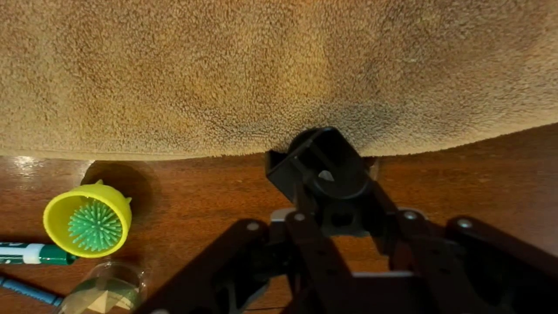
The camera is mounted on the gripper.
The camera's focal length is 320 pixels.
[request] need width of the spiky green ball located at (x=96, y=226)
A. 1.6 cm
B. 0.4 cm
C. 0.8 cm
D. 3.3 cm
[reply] D
